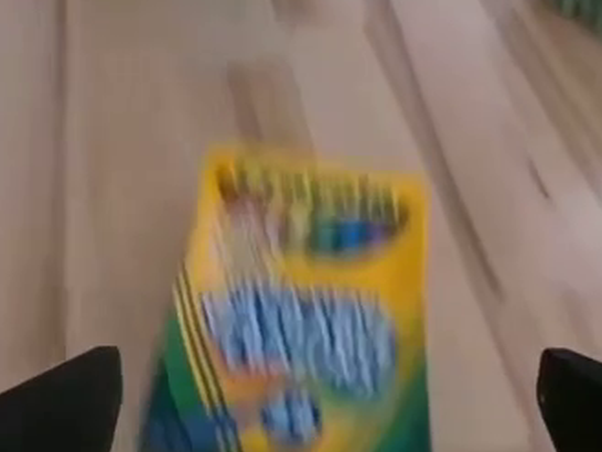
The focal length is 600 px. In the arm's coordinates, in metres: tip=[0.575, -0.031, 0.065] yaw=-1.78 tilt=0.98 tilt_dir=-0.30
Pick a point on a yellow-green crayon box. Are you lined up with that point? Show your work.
Yellow-green crayon box: at (288, 408)
Spot straight below the gripper: (301, 448)
Error right in the image ≈ -0.003 m
Error up in the image ≈ 0.010 m
Image right, in the arm's axes = (cos(yaw), sin(yaw)) = (cos(-1.78), sin(-1.78)) = (-0.208, -0.978)
Image up, in the arm's axes = (-sin(yaw), cos(yaw)) = (0.978, -0.208)
Move = error right × image right + error up × image up = -0.003 × (-0.208, -0.978) + 0.010 × (0.978, -0.208) = (0.010, 0.001) m
Goal = tip + move = (0.575, -0.031) + (0.010, 0.001) = (0.585, -0.030) m
Length of the move = √(0.010² + 0.001²) = 0.010 m
Lined up (within 0.02 m)? 0.010 < 0.02, so yes
